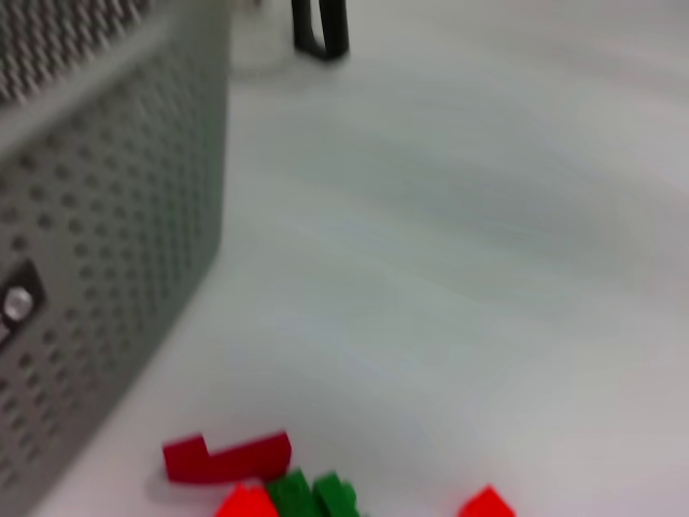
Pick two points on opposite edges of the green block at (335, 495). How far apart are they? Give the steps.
Physical size ≈ 1.5 cm
Edges: (315, 499), (354, 492)
Size in the image = √((354 − 315)² + (499 − 492)²) = 40 px
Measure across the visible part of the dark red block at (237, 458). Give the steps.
Physical size ≈ 4.7 cm
Edges: (165, 460), (290, 457)
Size in the image = √((290 − 165)² + (460 − 457)²) = 125 px
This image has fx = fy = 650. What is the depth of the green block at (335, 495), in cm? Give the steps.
Distance from the camera = focal length × physical size ÷ size in the image = 650 × 1.5 ÷ 40 = 24.4 cm
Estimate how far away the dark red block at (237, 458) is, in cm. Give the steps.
Distance from the camera = focal length × physical size ÷ size in the image = 650 × 4.7 ÷ 125 = 24.4 cm
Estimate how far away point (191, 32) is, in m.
0.227
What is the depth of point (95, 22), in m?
0.316
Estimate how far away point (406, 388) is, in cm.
30.2
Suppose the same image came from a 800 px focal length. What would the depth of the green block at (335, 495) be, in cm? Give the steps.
Distance from the camera = focal length × physical size ÷ size in the image = 800 × 1.5 ÷ 40 = 30.0 cm
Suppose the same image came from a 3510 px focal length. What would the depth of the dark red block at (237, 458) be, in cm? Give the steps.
Distance from the camera = focal length × physical size ÷ size in the image = 3510 × 4.7 ÷ 125 = 132.0 cm
